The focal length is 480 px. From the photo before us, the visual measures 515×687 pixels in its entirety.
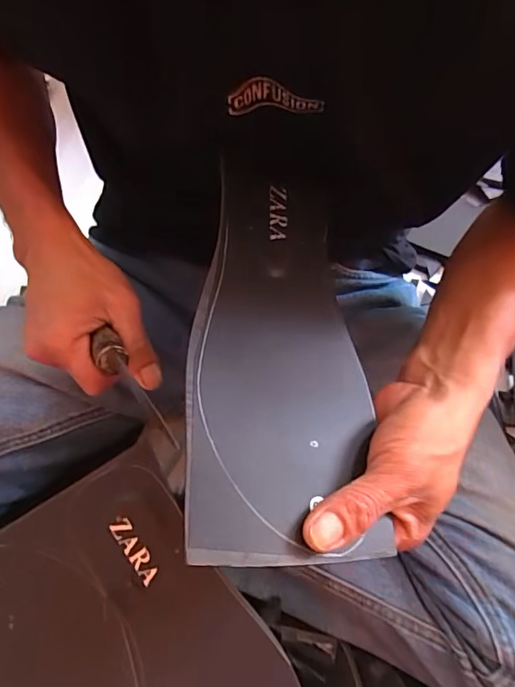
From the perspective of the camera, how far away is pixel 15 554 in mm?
314

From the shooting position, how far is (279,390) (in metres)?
0.259

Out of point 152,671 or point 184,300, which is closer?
point 152,671

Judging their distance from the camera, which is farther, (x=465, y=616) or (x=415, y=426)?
(x=465, y=616)

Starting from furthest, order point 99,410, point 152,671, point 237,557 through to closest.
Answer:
point 99,410 → point 152,671 → point 237,557

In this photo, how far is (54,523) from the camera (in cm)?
31.7

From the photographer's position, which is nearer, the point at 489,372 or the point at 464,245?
the point at 489,372

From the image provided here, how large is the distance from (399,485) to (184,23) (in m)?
0.398

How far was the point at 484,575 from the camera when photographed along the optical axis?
31.8cm

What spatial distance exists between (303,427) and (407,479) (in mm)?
57

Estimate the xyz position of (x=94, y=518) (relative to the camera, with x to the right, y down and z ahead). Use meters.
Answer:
(-0.109, 0.116, 0.319)

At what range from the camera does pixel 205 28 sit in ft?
1.315

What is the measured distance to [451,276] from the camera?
341 mm

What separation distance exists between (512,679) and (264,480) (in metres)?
0.215

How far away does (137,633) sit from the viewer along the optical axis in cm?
31.0

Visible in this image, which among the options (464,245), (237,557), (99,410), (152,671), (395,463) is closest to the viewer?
(237,557)

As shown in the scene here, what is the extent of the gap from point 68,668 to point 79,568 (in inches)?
2.37

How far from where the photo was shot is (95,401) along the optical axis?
39.1cm

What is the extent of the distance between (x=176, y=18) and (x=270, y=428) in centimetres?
35.7

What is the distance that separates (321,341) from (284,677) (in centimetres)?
21.9

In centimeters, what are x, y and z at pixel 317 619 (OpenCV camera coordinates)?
(4.9, 22.6, 39.4)

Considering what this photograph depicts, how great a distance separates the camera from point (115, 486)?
326mm

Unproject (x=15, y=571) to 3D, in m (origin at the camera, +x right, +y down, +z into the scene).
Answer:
(-0.158, 0.149, 0.314)
